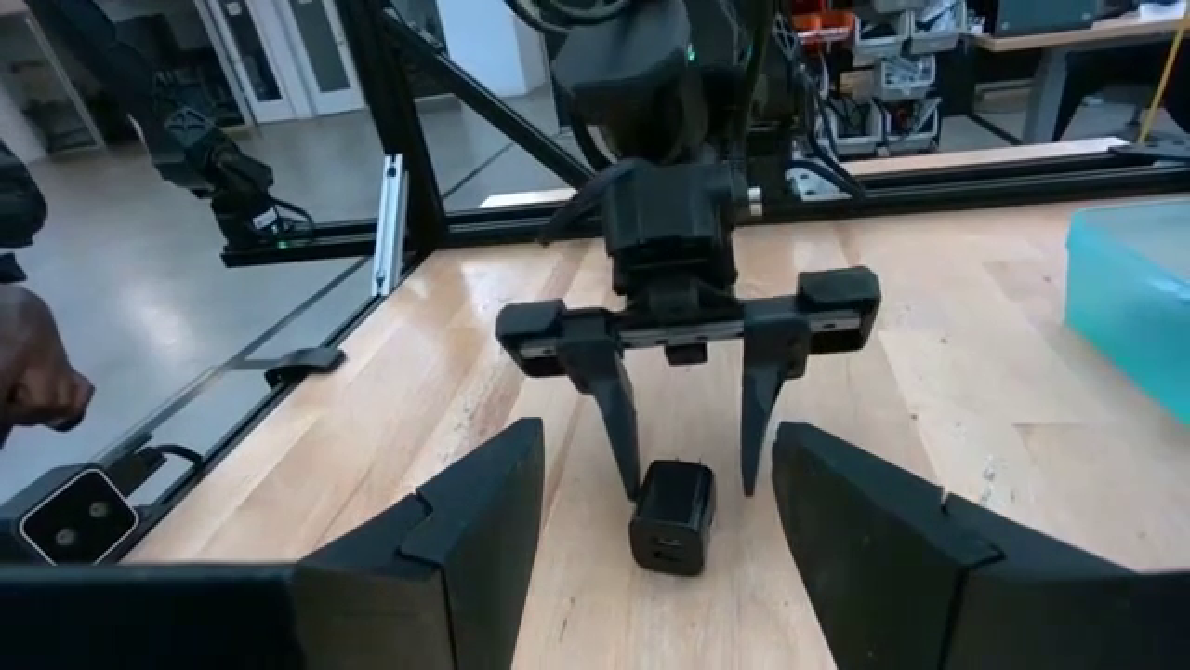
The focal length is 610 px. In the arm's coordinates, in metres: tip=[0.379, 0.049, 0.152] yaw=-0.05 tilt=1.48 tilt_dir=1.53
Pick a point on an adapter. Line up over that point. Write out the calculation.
Adapter: at (674, 512)
Spot straight below the gripper: below the picture
Error right in the picture ≈ 0.006 m
Error up in the picture ≈ 0.107 m
Picture right, in the arm's axes = (cos(yaw), sin(yaw)) = (cos(-0.05), sin(-0.05)) = (0.999, -0.050)
Picture up, in the arm's axes = (-sin(yaw), cos(yaw)) = (0.050, 0.999)
Move = error right × picture right + error up × picture up = 0.006 × (0.999, -0.050) + 0.107 × (0.050, 0.999) = (0.011, 0.107) m
New position = tip + move = (0.379, 0.049) + (0.011, 0.107) = (0.390, 0.156) m
Distance to move = √(0.011² + 0.107²) = 0.108 m
Lined up before moving (within 0.02 m)? 0.108 ≥ 0.02, so no
